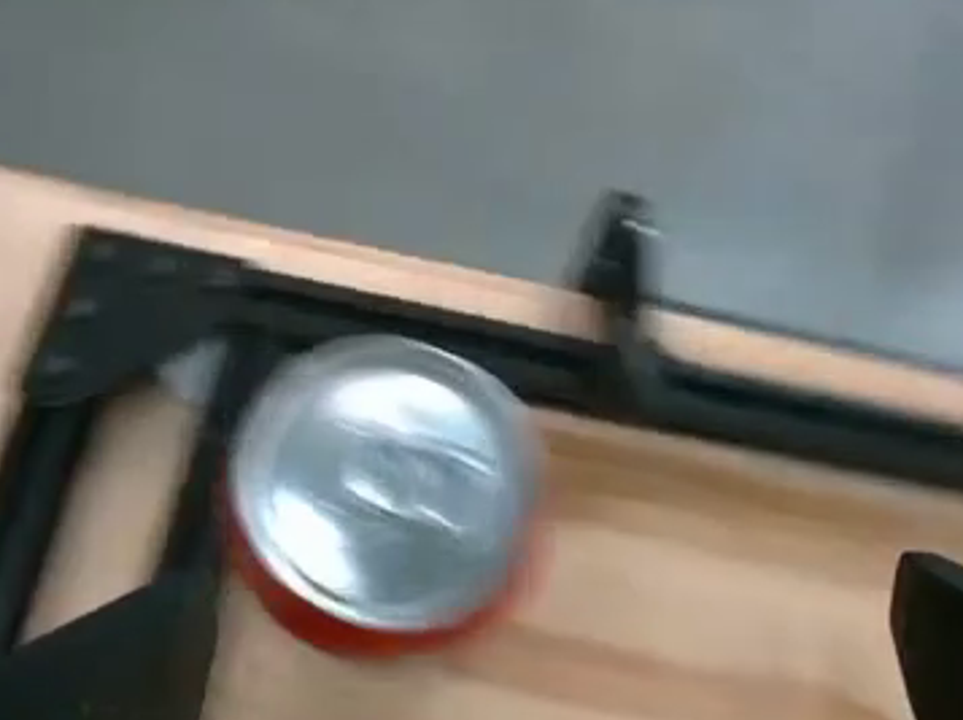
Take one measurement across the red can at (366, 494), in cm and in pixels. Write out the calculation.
True size: about 6.1 cm
Edge pixels: (224, 488), (539, 503)
Size in the image = sqrt((539 - 224)^2 + (503 - 488)^2) = 315 px
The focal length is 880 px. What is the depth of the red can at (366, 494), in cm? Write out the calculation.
Distance from the camera = focal length * true size / size in the image = 880 * 6.1 / 315 = 17.0 cm
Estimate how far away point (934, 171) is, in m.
1.40
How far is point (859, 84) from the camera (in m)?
1.44
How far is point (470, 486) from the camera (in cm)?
16.9
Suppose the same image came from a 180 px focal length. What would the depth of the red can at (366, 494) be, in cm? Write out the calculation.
Distance from the camera = focal length * true size / size in the image = 180 * 6.1 / 315 = 3.5 cm
